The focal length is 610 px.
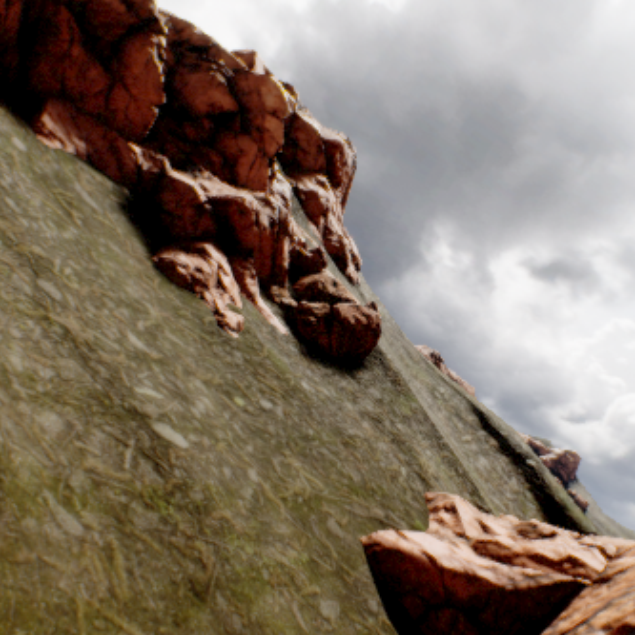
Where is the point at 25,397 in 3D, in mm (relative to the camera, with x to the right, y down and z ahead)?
(-8208, 2365, 19466)

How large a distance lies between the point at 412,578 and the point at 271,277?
24928 mm

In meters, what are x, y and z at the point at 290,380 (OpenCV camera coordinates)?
(-1.23, 3.64, 35.60)

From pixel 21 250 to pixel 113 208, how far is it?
11.3 metres

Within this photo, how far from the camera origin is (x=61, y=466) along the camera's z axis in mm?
18812

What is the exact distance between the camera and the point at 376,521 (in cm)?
2937

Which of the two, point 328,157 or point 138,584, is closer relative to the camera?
point 138,584

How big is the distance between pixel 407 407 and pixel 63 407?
27120 mm

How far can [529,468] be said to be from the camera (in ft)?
204

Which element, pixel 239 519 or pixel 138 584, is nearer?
pixel 138 584

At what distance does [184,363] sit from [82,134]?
16096 mm

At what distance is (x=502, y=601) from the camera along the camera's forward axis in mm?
24641

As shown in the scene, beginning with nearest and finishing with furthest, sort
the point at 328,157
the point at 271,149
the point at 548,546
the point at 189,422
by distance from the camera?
1. the point at 189,422
2. the point at 548,546
3. the point at 271,149
4. the point at 328,157

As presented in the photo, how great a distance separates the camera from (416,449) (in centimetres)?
3886

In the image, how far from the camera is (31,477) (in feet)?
56.9

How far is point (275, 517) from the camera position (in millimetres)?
24618

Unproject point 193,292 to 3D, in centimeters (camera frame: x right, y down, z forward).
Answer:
(-651, -132, 3568)

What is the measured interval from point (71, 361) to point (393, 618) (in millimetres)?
15486

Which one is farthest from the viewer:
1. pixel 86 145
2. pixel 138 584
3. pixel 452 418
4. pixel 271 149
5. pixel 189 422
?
pixel 452 418

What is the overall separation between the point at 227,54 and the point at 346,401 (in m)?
34.0

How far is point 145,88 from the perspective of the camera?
1591 inches

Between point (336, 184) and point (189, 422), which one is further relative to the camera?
point (336, 184)

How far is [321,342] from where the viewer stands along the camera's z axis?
42678 mm
